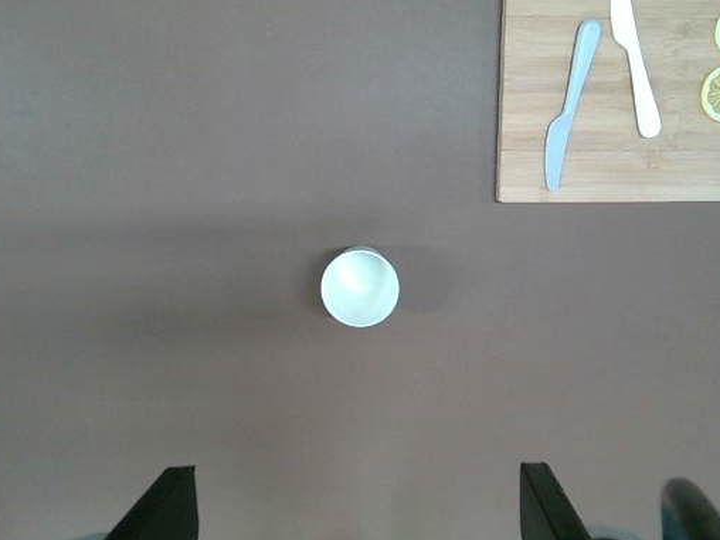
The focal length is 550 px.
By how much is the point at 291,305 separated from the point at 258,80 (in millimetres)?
243

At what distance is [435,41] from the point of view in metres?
0.560

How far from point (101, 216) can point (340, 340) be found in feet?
0.961

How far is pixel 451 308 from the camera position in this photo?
0.624m

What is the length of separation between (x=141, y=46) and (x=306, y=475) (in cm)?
51.4

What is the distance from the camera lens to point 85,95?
578mm

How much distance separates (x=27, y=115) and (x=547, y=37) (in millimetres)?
541

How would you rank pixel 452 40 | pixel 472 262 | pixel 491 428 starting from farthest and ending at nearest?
pixel 491 428 → pixel 472 262 → pixel 452 40

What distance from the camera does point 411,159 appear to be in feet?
1.927

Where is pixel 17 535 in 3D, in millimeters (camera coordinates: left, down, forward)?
(420, 326, 695)

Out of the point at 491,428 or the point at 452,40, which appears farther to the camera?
the point at 491,428

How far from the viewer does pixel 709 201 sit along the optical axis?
590mm

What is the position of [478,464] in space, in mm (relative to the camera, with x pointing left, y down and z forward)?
(-147, 240, 668)

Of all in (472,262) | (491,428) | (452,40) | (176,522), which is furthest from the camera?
(491,428)

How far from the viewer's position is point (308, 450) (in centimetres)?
66.5

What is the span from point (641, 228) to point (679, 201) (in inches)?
2.00

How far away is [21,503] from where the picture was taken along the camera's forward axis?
26.97 inches

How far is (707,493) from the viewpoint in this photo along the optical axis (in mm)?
674

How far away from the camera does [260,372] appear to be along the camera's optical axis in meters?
0.644

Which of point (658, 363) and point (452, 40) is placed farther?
point (658, 363)

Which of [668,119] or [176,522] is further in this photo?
[668,119]

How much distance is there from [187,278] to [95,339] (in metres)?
0.130

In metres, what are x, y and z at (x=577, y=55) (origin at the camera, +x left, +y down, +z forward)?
(-0.225, -0.221, 0.552)
